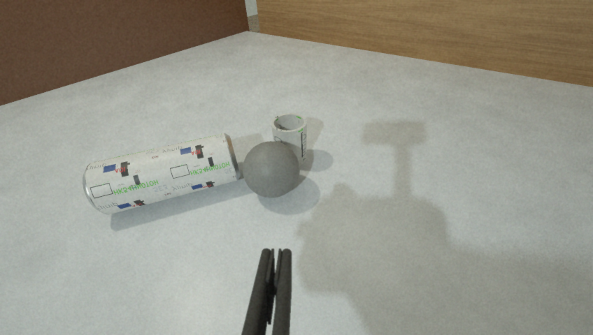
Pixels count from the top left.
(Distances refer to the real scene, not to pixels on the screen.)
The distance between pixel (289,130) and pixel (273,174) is 59 mm.
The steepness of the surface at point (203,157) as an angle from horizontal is 41°.
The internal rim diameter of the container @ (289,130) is 33 mm.
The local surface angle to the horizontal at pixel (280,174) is 63°.
